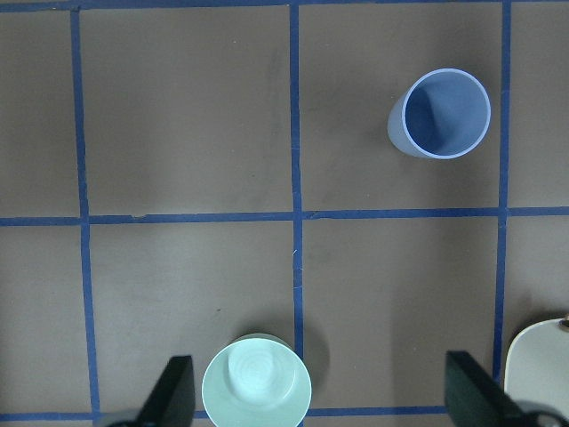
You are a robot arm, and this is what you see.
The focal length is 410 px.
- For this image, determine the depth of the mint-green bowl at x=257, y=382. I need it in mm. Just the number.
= 488
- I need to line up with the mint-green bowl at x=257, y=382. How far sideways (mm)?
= left 47
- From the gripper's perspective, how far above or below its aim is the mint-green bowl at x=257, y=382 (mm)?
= down 178
